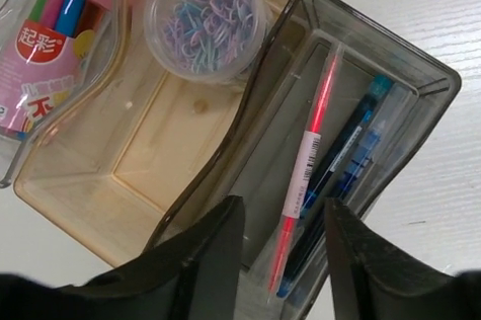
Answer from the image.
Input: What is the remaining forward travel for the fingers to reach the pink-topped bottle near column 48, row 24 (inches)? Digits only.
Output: 4.4
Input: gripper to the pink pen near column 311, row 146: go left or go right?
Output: right
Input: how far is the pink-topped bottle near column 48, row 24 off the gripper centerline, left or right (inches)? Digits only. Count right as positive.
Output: -5.1
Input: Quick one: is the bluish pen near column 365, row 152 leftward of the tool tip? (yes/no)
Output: no
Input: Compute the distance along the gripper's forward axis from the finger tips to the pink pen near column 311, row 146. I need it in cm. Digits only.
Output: 6.2
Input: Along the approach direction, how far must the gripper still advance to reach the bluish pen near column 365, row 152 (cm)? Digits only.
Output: 6.3
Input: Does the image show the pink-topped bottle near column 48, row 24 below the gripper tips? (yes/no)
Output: no
